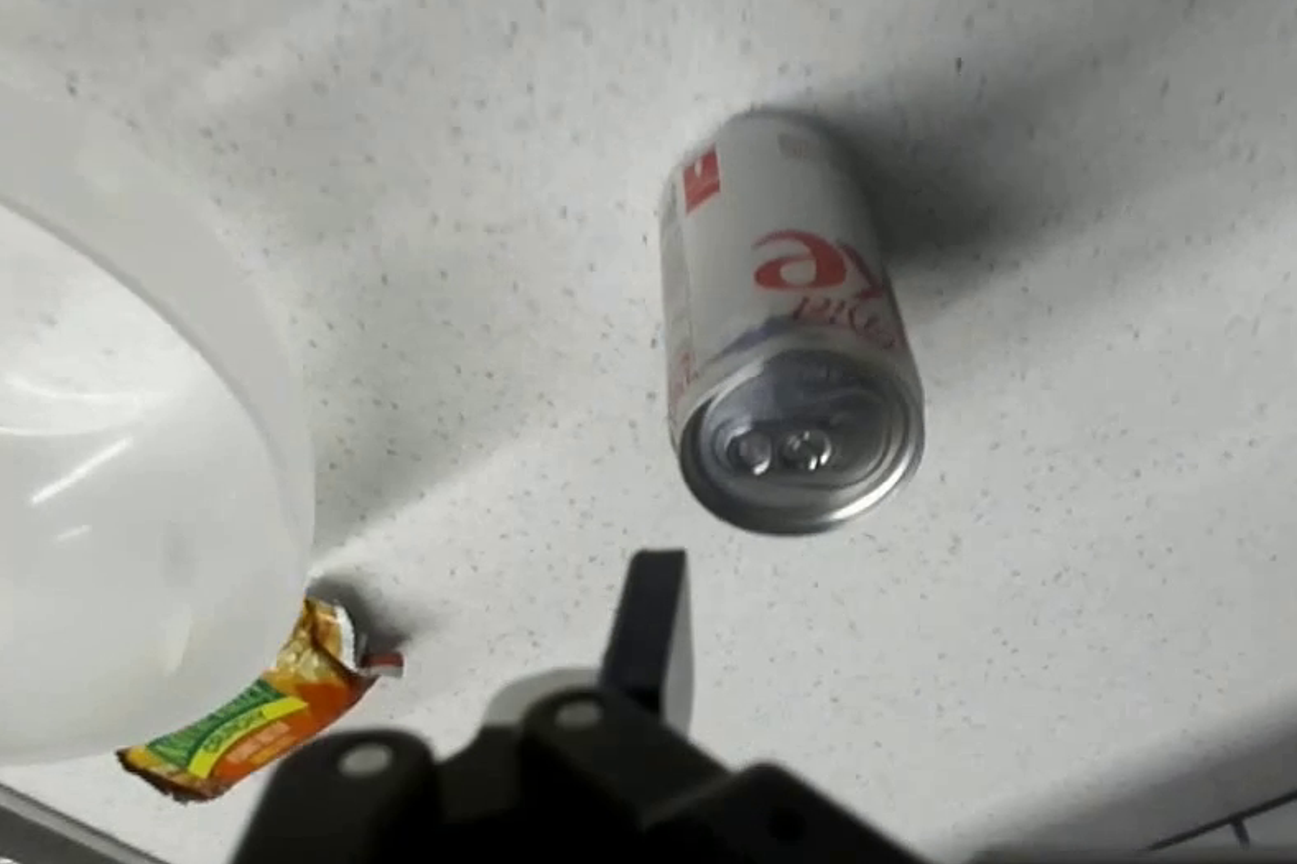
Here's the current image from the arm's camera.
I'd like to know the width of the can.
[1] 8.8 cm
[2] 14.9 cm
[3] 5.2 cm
[3]
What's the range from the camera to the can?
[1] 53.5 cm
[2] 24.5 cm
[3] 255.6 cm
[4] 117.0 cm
[2]
